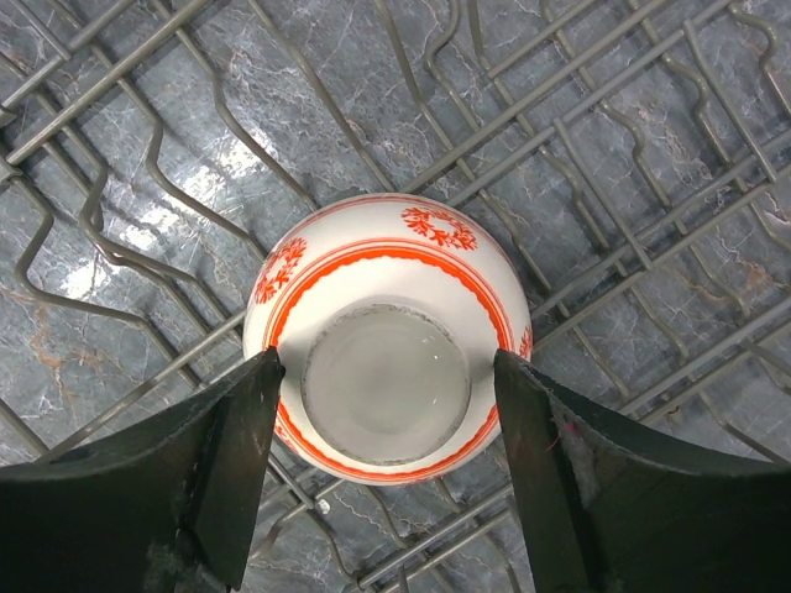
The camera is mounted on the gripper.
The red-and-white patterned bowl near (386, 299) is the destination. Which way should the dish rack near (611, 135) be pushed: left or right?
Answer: Left
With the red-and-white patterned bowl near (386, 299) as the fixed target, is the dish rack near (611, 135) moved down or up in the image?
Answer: Down
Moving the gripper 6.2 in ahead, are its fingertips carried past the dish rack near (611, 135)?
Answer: Yep
